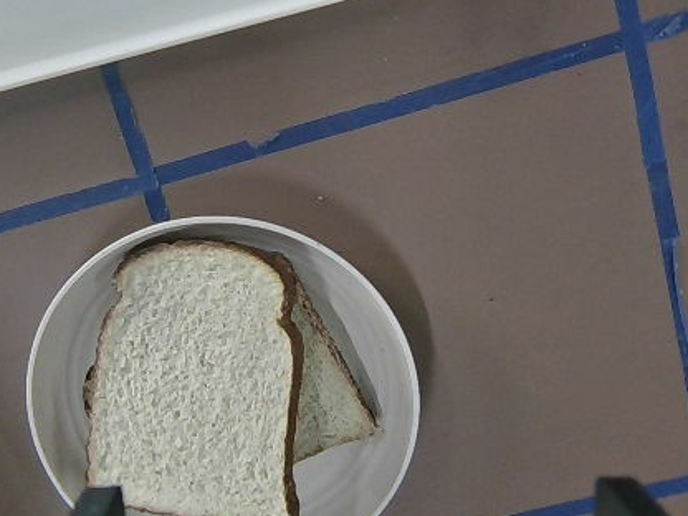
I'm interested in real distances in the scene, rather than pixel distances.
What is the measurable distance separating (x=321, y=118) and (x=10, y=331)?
20.2cm

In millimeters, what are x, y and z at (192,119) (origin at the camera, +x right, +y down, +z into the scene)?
(-75, -69, 376)

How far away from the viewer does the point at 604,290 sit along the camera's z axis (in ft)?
1.320

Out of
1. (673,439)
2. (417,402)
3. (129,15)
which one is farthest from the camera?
(673,439)

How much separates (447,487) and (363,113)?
8.28 inches

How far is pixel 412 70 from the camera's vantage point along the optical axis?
37.0 cm

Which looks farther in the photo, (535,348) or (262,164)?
(535,348)

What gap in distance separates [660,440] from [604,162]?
6.12 inches

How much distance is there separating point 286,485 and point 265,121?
0.175 meters

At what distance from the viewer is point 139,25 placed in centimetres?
36.0

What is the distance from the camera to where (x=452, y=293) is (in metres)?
0.402

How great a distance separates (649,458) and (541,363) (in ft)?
0.268

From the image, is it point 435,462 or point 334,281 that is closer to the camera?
point 334,281

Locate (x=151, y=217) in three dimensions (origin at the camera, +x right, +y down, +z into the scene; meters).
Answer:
(-0.099, -0.021, 0.390)

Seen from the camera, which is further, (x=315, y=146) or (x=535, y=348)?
(x=535, y=348)

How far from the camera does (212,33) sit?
1.173ft

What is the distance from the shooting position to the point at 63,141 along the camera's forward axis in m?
0.377

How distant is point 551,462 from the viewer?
1.409ft

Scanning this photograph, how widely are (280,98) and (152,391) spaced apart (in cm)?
15.6

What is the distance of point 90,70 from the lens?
36.9 centimetres

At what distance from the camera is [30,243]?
39.2cm

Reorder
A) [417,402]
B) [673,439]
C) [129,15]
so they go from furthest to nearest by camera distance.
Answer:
[673,439] → [417,402] → [129,15]

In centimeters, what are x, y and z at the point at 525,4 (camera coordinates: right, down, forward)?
(8.5, -12.0, 36.3)
